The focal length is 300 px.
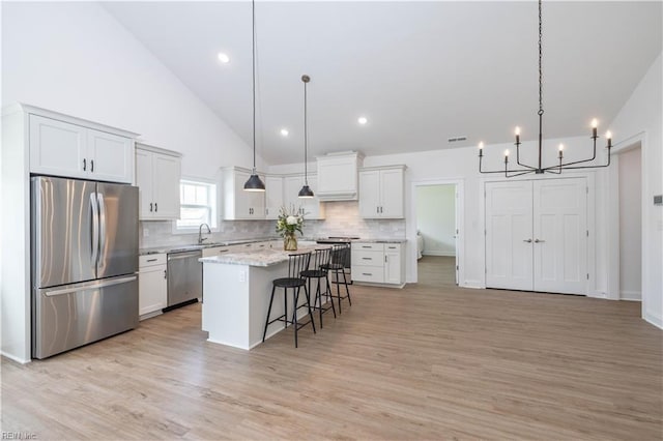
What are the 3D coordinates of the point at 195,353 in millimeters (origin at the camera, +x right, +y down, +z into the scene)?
(-1381, 1349, 3061)

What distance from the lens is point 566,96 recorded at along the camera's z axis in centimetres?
444

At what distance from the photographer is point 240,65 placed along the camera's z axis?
15.5ft

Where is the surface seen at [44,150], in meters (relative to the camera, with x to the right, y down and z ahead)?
(-2.80, -0.68, 2.94)

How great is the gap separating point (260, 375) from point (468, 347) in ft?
6.97

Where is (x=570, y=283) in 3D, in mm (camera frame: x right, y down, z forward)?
(4173, 1095, 5277)

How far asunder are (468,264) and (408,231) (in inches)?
51.8

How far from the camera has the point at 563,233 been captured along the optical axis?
210 inches

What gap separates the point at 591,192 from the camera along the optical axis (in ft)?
16.9

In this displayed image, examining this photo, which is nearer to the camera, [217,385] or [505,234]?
[217,385]

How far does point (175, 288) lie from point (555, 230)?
642 cm

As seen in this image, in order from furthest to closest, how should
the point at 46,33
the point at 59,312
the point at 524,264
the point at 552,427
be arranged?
the point at 524,264 → the point at 46,33 → the point at 59,312 → the point at 552,427

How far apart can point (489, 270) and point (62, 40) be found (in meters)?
7.38

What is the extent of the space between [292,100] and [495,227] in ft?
14.5

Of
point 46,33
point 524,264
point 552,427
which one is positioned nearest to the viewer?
point 552,427

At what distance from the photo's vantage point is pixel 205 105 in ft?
18.7

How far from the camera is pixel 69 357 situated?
9.73 ft

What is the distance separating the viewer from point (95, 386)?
245 cm

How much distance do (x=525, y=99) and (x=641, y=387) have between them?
3886 millimetres

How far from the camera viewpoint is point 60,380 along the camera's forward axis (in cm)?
254

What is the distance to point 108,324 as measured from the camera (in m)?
3.37

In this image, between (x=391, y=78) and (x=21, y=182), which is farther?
(x=391, y=78)

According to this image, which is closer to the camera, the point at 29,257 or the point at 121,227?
the point at 29,257
